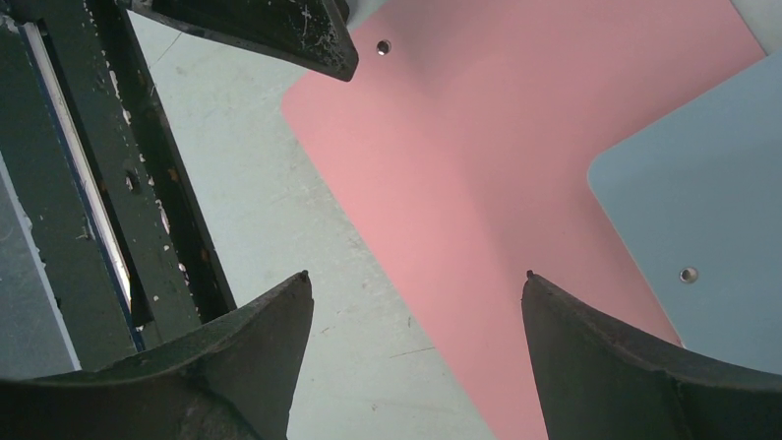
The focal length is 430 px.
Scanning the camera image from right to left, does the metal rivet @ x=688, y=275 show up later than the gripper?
No.
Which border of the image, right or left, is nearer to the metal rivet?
Right.
